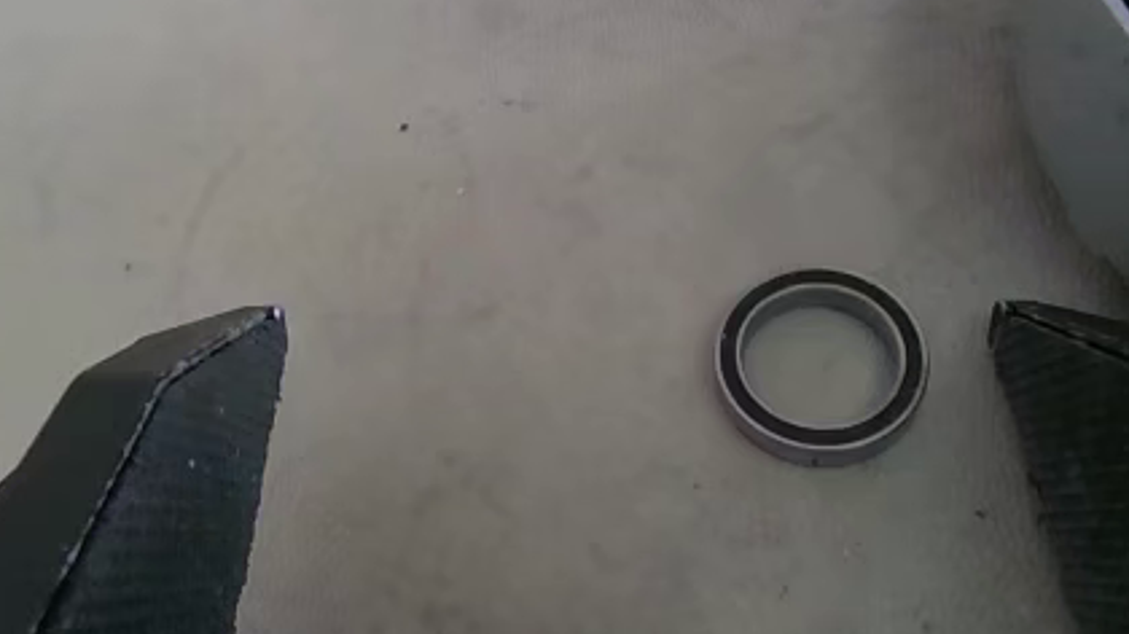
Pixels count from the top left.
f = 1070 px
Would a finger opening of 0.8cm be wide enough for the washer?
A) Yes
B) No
B

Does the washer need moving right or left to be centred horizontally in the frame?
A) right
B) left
B

